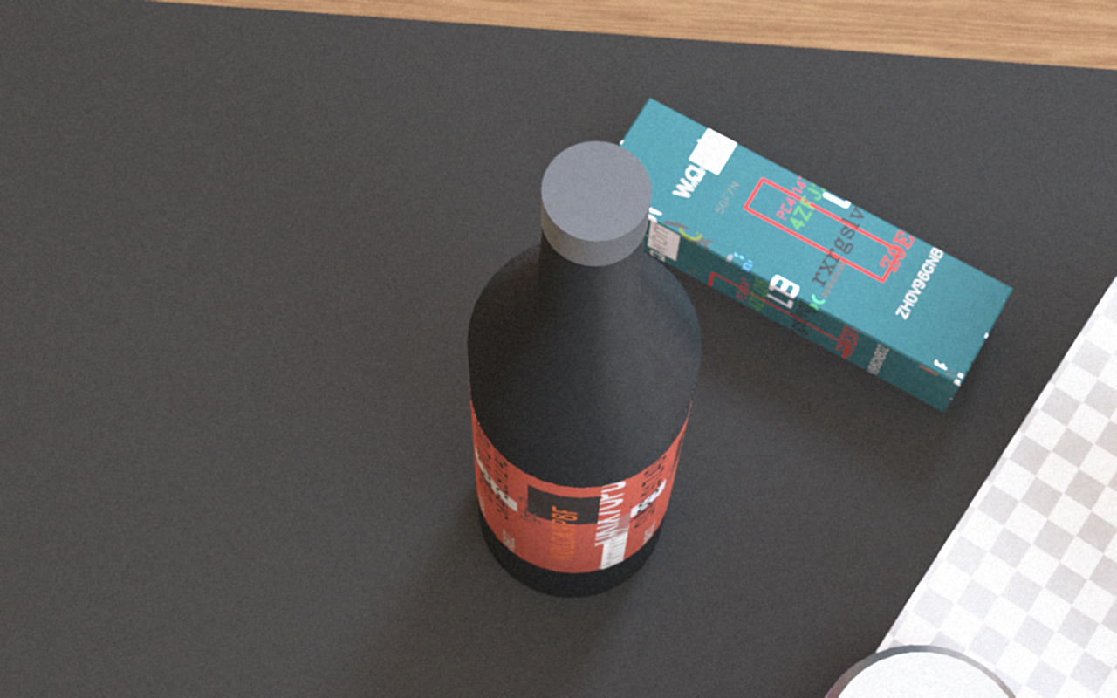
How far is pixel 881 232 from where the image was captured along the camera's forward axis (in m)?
0.850

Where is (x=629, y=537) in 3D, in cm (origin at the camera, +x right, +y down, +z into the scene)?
(2.6, 7.0, 76.4)

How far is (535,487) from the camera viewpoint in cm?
69.8

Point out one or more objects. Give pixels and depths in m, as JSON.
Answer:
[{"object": "box", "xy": [812, 258], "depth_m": 0.845}]

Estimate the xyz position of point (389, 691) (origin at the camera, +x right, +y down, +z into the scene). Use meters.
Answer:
(-0.067, 0.135, 0.813)

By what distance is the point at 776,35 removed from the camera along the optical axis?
71.98 inches

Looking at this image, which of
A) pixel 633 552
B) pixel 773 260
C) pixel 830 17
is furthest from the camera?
pixel 830 17

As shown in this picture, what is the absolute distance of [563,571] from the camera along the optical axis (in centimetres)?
79.0

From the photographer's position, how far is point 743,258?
2.772 feet

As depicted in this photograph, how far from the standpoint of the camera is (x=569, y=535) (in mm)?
742

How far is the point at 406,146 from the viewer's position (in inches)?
35.37

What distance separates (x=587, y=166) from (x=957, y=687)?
0.316 meters

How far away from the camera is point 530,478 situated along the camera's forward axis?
2.268ft

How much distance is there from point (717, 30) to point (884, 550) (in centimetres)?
105.7

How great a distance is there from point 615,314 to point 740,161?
0.269 metres

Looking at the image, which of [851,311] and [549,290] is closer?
[549,290]

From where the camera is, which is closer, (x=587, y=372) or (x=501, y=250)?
(x=587, y=372)

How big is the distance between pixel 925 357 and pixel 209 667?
1.022 feet
